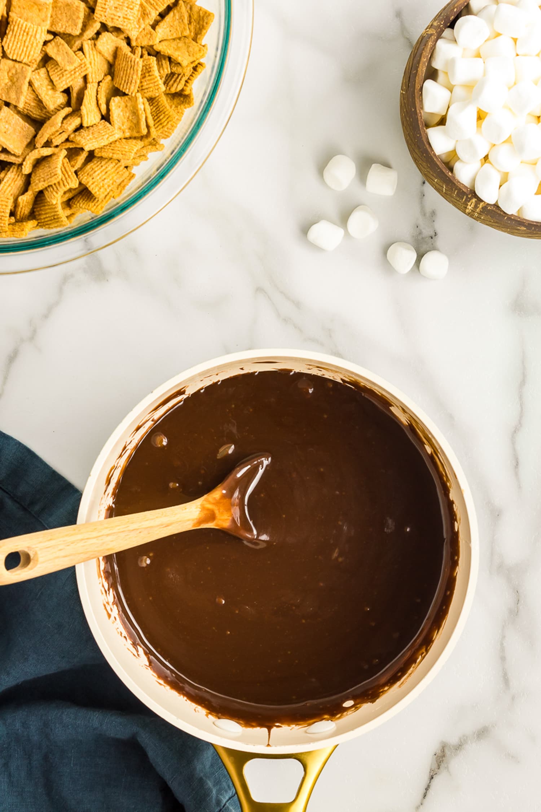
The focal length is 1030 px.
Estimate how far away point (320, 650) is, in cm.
48.5
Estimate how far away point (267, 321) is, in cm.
51.0
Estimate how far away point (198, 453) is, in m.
0.477
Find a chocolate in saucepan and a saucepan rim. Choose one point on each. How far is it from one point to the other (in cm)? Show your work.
Chocolate in saucepan: at (307, 558), depth ≈ 47.8 cm
Saucepan rim: at (300, 732), depth ≈ 47.9 cm
Gap in the image plane ≈ 8.1 cm
Depth gap = 47.9 - 47.8 = 0.1 cm
Distance = sqrt(gap in the image plane^2 + depth gap^2) = sqrt(8.1^2 + 0.1^2) = 8.1 cm
